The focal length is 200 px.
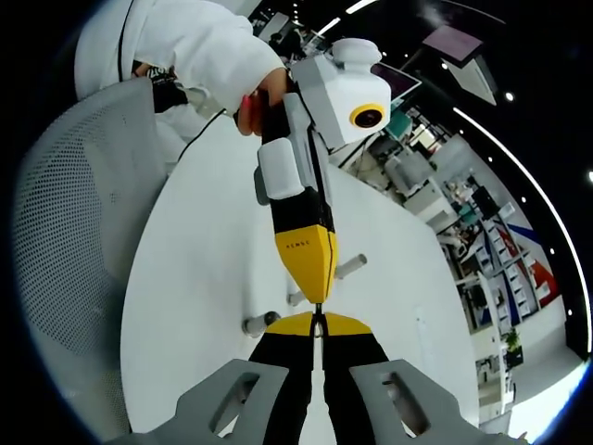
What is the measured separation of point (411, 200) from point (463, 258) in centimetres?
212.0

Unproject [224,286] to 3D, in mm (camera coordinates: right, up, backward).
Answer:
(-102, -72, -221)

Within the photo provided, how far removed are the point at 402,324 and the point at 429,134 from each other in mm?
5837

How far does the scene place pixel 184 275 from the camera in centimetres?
19.7

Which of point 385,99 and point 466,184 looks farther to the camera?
point 466,184

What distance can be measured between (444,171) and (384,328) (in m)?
5.53

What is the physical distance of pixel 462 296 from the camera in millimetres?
2775

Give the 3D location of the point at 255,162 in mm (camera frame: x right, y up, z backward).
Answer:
(-110, 137, -389)

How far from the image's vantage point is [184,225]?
229 millimetres

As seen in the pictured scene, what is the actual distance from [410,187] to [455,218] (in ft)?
4.76

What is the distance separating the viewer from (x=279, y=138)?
0.10 metres

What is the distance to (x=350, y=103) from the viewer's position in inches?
4.44

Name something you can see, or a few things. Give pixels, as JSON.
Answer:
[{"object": "mesh chair", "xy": [84, 233]}]

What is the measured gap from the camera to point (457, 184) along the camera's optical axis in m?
3.70

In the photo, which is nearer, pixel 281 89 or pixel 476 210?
pixel 281 89

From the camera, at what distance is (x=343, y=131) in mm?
143

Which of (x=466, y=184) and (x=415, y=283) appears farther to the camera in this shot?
(x=466, y=184)

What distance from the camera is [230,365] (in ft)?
0.17
